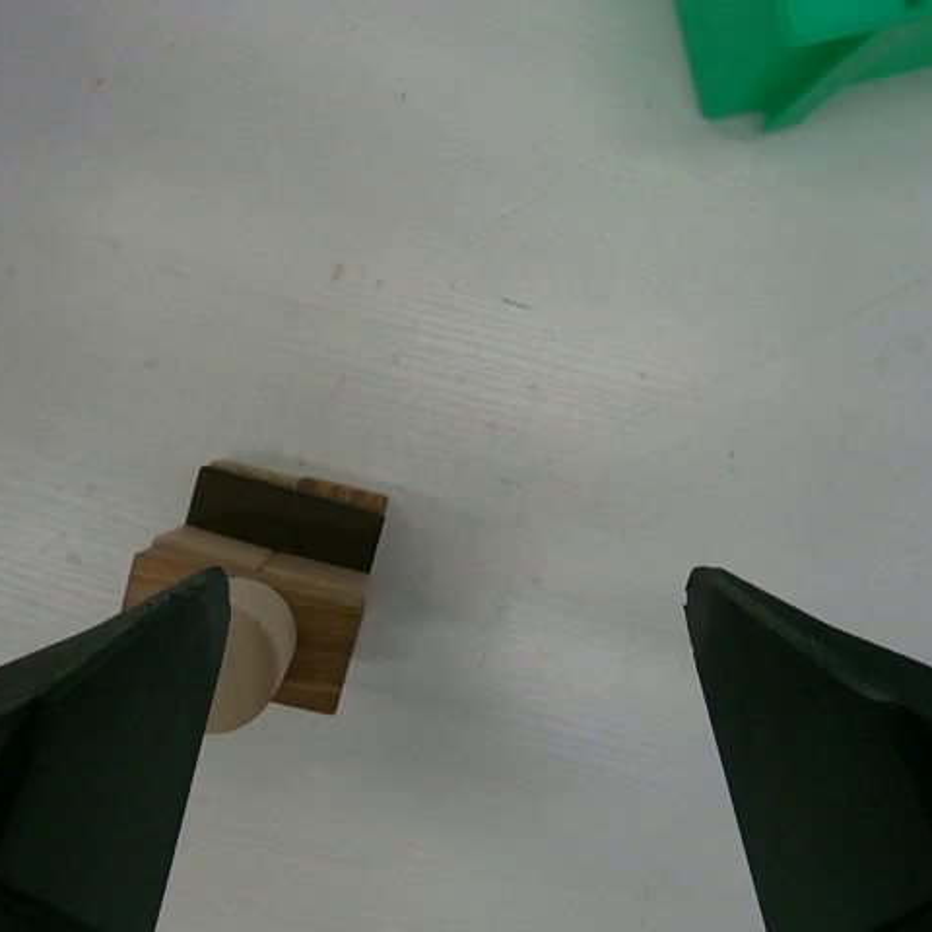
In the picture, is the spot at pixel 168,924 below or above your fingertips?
Below.

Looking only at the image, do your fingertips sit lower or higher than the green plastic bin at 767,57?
Lower.

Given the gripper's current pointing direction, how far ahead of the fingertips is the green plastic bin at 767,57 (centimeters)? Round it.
16 centimeters.

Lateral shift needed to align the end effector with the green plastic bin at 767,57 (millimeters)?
Right 91 millimeters.

